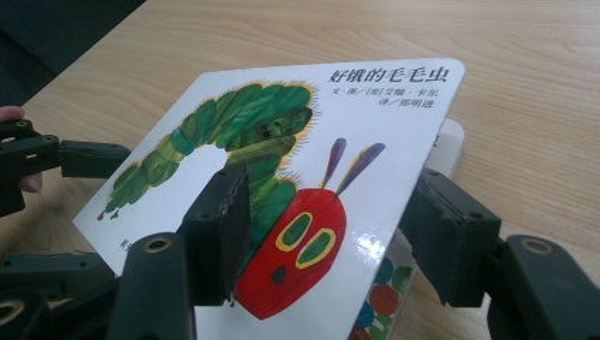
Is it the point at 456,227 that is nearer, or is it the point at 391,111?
the point at 456,227

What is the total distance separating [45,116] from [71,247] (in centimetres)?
21.0

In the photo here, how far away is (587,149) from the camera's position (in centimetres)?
12.0

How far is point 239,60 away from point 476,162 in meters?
0.192

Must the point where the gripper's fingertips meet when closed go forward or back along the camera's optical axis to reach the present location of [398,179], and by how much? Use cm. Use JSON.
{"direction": "back", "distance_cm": 2.9}

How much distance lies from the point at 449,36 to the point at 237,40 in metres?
0.173

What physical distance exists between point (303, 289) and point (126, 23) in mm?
461

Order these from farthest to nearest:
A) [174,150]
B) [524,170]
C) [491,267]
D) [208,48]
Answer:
[208,48]
[174,150]
[524,170]
[491,267]

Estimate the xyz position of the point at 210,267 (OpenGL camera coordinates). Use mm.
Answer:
(-21, -22, -71)

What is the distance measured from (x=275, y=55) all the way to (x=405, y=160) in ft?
0.586

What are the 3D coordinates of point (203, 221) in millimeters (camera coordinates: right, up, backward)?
(-21, -11, -68)

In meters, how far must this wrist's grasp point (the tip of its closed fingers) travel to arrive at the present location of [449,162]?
0.059

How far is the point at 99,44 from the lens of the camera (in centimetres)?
39.5

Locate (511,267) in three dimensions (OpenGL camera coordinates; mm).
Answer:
(42, -19, -60)

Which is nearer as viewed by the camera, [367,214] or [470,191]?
[367,214]

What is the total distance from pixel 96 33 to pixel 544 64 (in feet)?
3.870

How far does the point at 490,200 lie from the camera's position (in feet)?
0.401

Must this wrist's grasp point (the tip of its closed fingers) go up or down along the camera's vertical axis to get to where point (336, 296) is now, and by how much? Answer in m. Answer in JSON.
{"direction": "down", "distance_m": 0.021}

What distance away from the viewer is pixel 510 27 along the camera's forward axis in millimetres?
169

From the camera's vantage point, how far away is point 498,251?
0.068m

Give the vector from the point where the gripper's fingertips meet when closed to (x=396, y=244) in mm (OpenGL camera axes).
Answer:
(27, -19, -1)

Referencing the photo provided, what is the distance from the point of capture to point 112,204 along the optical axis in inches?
6.57

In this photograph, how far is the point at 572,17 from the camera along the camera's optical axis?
6.24 inches

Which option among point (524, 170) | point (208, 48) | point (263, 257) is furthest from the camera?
point (208, 48)

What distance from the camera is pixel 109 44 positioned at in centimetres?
38.2

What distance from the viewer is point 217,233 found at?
6.9cm
